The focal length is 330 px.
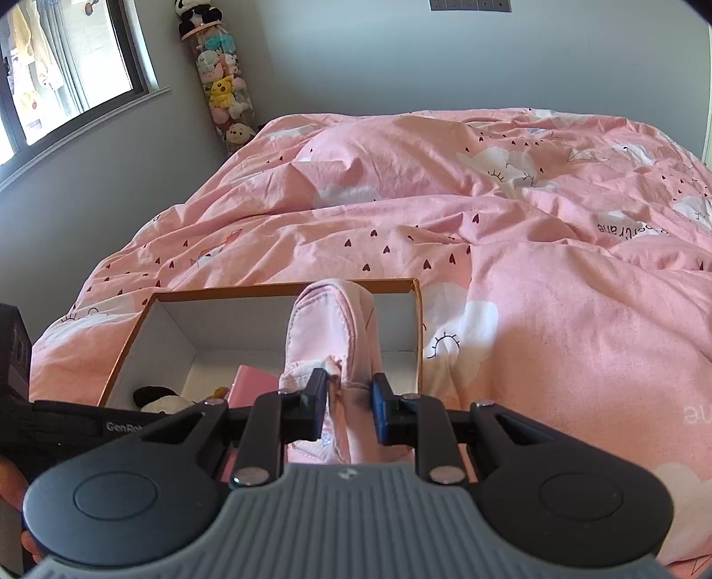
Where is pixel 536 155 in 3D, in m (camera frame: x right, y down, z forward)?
(0.407, -0.321, 0.599)

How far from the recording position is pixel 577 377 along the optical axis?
0.222 meters

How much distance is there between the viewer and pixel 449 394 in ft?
1.057

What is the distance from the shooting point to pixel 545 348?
255mm

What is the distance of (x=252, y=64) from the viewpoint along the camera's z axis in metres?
1.623

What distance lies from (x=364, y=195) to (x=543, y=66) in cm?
160.9

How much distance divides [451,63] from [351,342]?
1.899 m

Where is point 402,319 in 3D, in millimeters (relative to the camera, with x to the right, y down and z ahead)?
(50, 17, 322)

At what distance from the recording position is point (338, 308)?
0.146m

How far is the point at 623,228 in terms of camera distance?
0.413 m

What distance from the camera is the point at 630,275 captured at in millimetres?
269

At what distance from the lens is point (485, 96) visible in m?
1.483

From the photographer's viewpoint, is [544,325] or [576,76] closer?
[544,325]

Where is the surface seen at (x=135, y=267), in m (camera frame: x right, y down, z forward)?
(-0.425, -0.066, 0.556)

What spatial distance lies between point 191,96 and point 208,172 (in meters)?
0.513

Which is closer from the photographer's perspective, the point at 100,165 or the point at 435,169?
the point at 435,169

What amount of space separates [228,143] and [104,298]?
1.682 meters

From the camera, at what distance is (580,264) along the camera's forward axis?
29.0 centimetres

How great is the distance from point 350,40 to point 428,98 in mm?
555

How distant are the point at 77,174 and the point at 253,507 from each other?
1.649 meters

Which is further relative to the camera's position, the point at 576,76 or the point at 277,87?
the point at 277,87

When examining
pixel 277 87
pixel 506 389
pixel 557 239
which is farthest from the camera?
pixel 277 87

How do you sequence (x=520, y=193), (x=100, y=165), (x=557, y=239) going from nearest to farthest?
(x=557, y=239), (x=520, y=193), (x=100, y=165)
